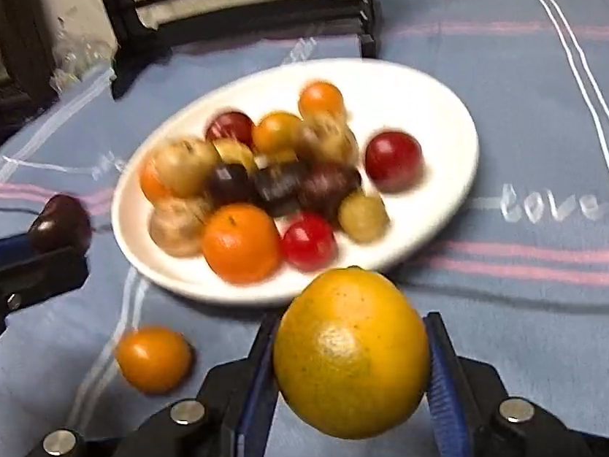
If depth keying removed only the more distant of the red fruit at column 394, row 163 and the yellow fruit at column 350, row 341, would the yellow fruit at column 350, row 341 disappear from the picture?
no

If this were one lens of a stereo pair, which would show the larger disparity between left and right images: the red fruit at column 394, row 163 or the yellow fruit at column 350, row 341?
the yellow fruit

